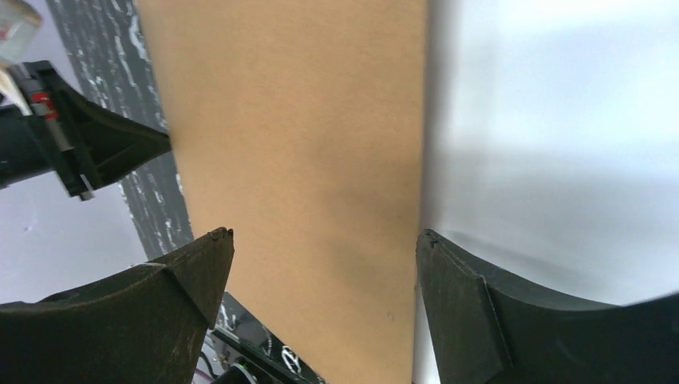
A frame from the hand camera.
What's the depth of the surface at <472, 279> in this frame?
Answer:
I'd say 89 mm.
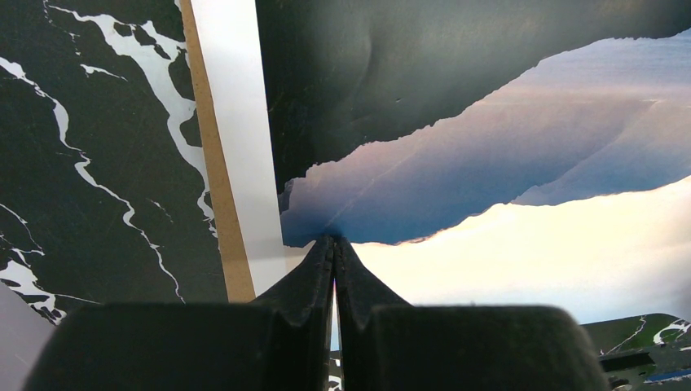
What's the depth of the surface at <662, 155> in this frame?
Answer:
I'd say 147 mm.
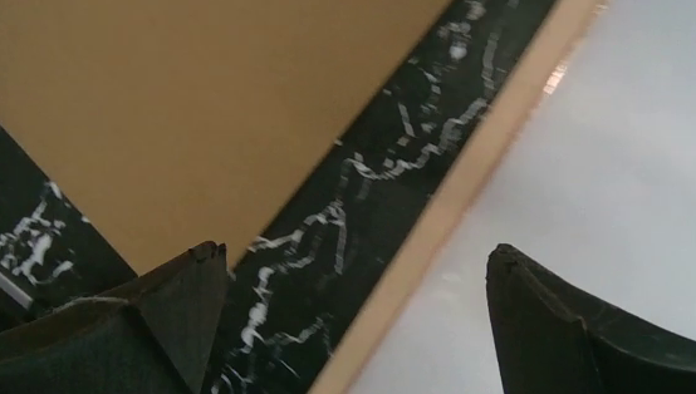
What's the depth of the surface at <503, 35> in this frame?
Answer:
I'd say 270 mm.
